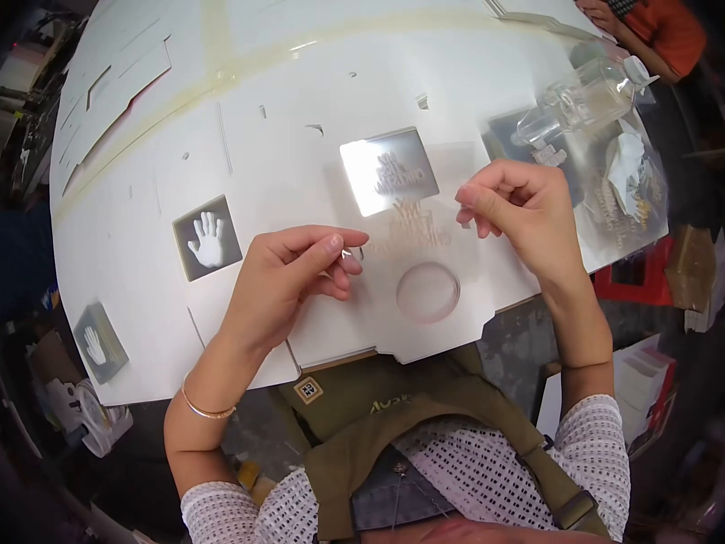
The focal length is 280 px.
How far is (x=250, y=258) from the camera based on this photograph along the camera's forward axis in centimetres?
20.4

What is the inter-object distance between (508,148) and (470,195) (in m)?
0.145

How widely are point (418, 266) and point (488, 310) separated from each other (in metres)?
0.098

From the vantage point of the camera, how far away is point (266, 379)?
30.7 cm

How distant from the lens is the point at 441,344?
30.2 centimetres

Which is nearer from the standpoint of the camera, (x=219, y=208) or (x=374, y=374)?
(x=219, y=208)

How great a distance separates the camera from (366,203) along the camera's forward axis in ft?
0.923

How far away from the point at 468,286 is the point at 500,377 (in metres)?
1.106

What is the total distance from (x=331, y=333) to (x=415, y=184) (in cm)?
18.6

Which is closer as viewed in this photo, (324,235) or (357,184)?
(324,235)

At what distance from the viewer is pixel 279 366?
1.006 feet

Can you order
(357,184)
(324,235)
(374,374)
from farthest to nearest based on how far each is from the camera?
(374,374)
(357,184)
(324,235)

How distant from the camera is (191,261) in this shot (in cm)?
29.0

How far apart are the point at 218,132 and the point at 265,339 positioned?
0.247 metres

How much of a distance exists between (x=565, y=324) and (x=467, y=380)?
0.492 feet

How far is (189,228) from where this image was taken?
0.935ft

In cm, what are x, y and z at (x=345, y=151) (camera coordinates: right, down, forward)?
(-1.8, -12.7, 27.6)

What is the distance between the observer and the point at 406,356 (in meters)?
0.305

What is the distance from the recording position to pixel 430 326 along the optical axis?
298 millimetres

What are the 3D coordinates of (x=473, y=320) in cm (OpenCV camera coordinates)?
(12.6, 5.4, 29.8)

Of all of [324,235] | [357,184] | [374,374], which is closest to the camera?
[324,235]

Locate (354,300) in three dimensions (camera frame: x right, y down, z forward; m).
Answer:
(-0.009, 0.030, 0.295)

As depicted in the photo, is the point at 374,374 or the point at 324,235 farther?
the point at 374,374
